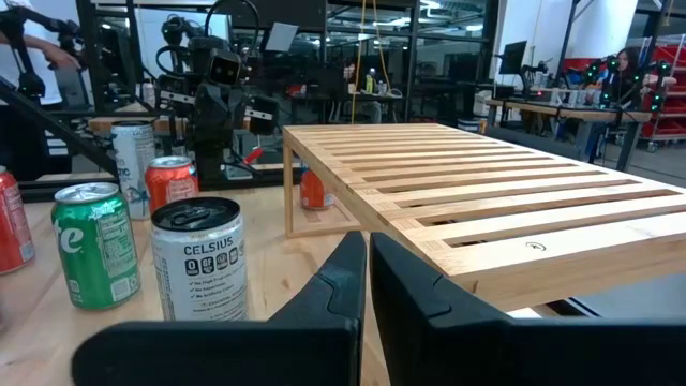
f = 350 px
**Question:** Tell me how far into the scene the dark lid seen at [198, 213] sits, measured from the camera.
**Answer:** 22.5 cm

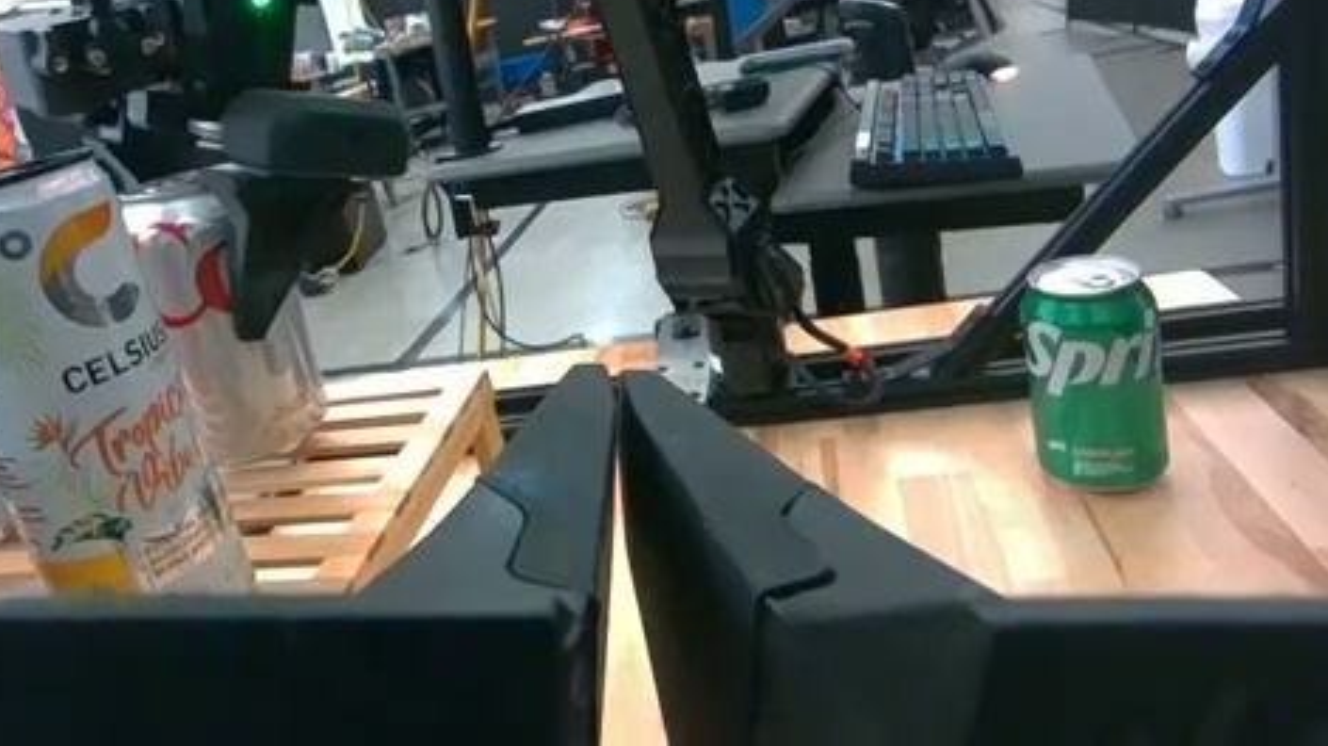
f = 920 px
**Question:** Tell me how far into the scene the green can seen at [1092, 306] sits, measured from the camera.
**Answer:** 47.9 cm

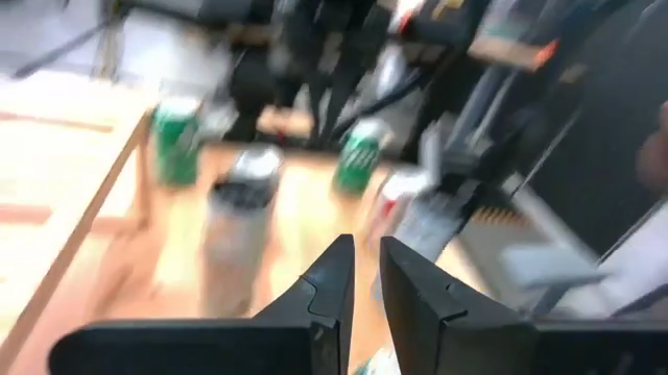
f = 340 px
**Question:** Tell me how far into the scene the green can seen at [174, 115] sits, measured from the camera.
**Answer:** 44.6 cm

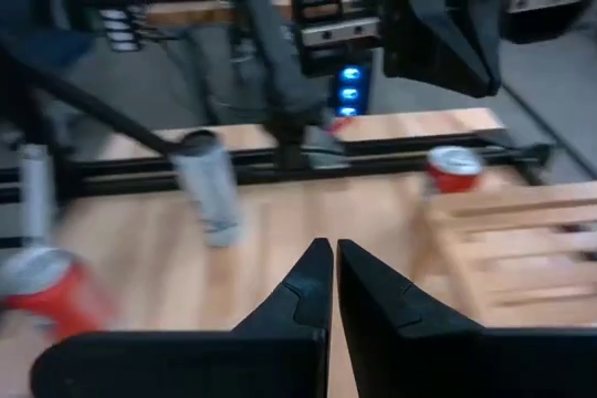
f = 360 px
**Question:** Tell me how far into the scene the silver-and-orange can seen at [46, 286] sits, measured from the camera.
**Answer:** 32.3 cm

